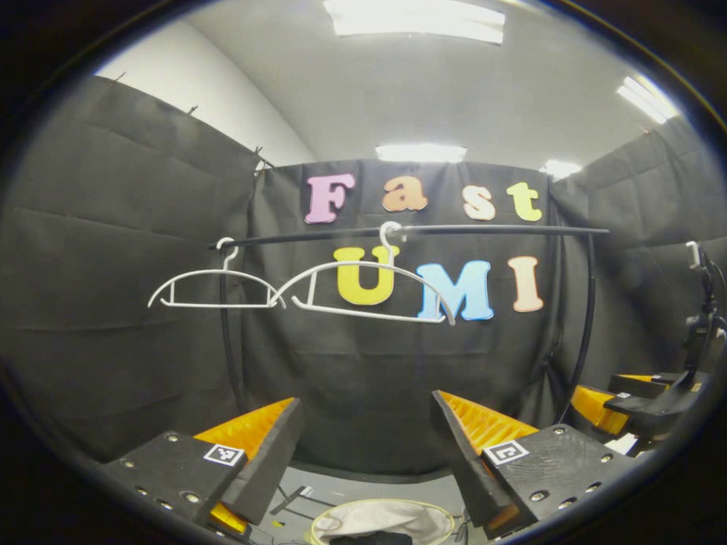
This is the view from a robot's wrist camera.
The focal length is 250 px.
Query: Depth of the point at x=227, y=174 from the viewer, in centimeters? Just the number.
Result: 121.7
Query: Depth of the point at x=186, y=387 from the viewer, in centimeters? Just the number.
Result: 79.6
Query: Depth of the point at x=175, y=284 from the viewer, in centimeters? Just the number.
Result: 87.5
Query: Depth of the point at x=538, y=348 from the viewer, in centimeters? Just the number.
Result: 100.8
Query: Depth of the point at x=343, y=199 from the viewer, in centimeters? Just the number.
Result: 136.3
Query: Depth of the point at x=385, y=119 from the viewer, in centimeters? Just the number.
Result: 246.5
